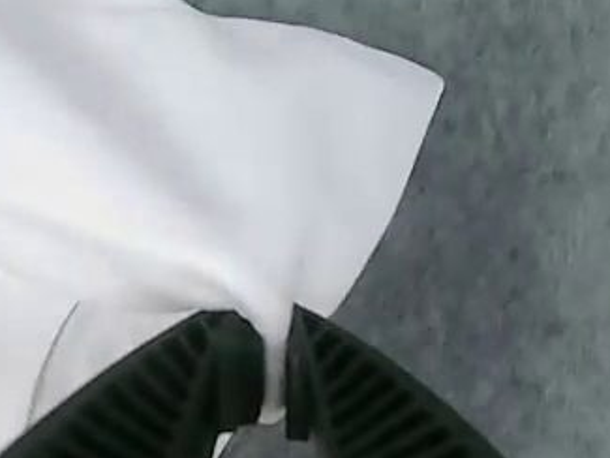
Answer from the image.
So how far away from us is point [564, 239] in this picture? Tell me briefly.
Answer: The camera is separated from point [564, 239] by 26.7 cm.
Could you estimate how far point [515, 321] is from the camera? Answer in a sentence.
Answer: In this image, the depth of point [515, 321] is roughly 26.4 cm.
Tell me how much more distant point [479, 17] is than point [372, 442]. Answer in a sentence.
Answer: Along the depth axis, point [479, 17] lies beyond point [372, 442] by 14.1 cm.
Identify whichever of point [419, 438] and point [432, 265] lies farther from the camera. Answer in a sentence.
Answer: Of the two, point [419, 438] and point [432, 265], the farther is point [432, 265].
